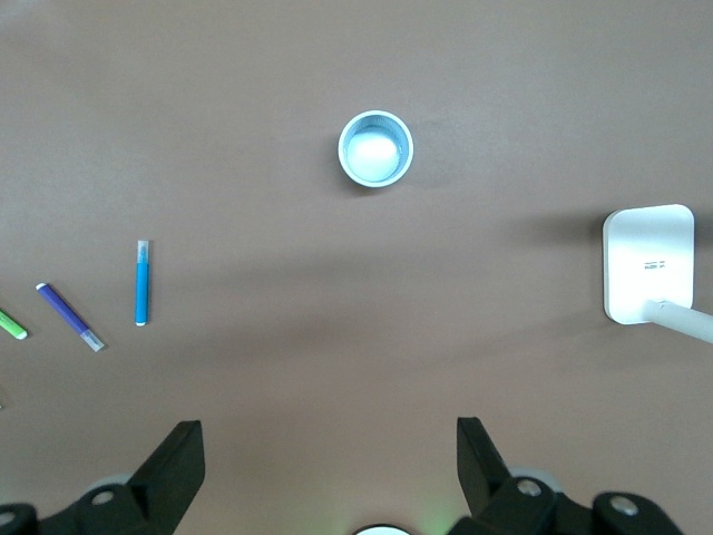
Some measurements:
[INFO] the surface at (401, 223) z distance from camera: 627 millimetres
[INFO] true distance the surface at (533, 455) to the surface at (401, 223): 429 millimetres
[INFO] the surface at (533, 455) distance from viewpoint: 687 millimetres
[INFO] the surface at (537, 430) depth (from camera): 679 millimetres
[INFO] depth at the surface at (299, 366): 670 millimetres
[INFO] the surface at (520, 284) depth: 638 millimetres
[INFO] real distance the surface at (520, 284) to the surface at (537, 430): 241 millimetres
[INFO] direct distance the surface at (217, 287)–the surface at (524, 220): 463 millimetres
